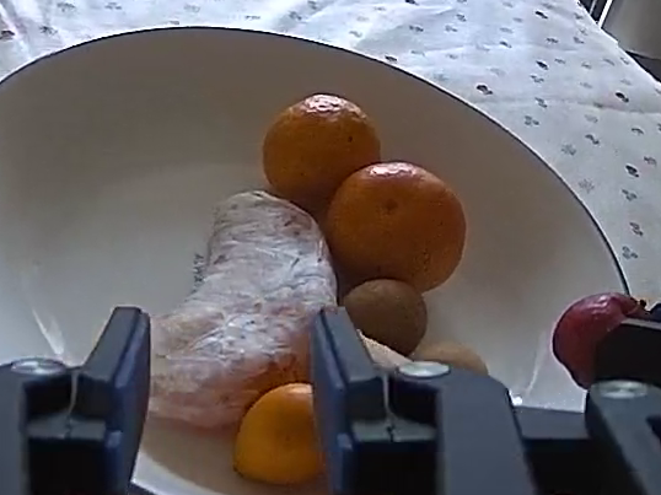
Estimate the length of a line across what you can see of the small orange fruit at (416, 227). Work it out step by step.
Physical size ≈ 4.4 cm
Edges: (328, 211), (465, 237)
Apparent size = √((465 - 328)² + (237 - 211)²) = 139 px
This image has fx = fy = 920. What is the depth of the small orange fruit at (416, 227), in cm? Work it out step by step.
Depth = focal length × physical size / apparent size = 920 × 4.4 / 139 = 29.1 cm
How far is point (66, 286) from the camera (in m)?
0.257
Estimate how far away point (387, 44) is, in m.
0.444
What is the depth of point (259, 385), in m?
0.226
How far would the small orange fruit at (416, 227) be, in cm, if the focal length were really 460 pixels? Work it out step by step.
Depth = focal length × physical size / apparent size = 460 × 4.4 / 139 = 14.6 cm
